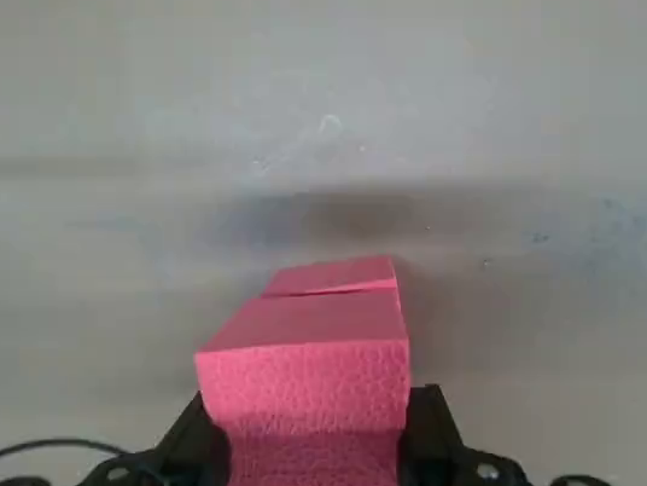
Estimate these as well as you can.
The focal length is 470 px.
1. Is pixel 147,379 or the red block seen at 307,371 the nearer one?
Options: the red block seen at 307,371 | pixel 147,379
the red block seen at 307,371
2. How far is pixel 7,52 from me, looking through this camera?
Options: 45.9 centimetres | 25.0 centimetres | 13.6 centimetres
25.0 centimetres
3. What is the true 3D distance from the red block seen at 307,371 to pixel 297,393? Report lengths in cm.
0.6 centimetres.
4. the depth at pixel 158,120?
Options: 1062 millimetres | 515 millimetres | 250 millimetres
250 millimetres
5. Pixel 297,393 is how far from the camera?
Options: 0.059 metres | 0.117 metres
0.117 metres
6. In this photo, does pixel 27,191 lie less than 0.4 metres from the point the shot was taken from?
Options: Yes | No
Yes
